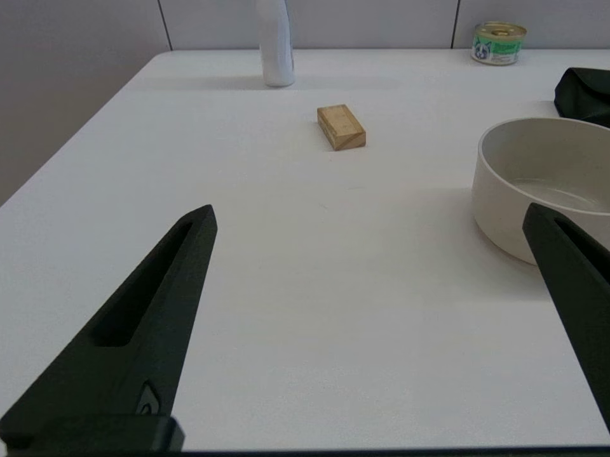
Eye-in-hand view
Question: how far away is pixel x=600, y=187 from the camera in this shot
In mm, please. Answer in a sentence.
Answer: Pixel x=600, y=187 is at a depth of 272 mm.

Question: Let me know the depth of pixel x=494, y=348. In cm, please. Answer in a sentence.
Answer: Pixel x=494, y=348 appears at a camera distance of 20.9 cm.

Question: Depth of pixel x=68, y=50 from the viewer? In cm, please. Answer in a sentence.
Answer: Along the camera's viewing axis, pixel x=68, y=50 is 62.3 cm out.

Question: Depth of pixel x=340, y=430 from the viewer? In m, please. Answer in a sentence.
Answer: Pixel x=340, y=430 sits 0.186 m from the camera.

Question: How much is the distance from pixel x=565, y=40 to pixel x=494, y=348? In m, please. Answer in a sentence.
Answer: Pixel x=565, y=40 and pixel x=494, y=348 are 0.539 m apart.

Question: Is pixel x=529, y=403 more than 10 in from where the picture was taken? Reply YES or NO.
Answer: NO

